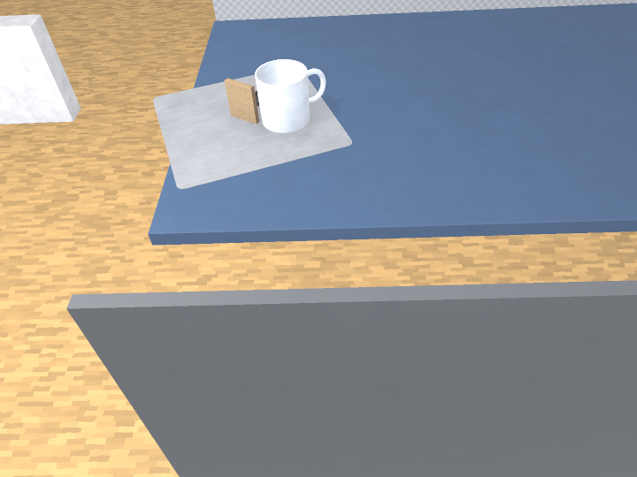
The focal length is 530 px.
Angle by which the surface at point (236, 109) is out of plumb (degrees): 0°
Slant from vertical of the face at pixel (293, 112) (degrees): 1°
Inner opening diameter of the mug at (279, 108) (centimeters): 8.9 cm
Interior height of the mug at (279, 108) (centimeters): 9.5 cm
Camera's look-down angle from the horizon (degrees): 47°
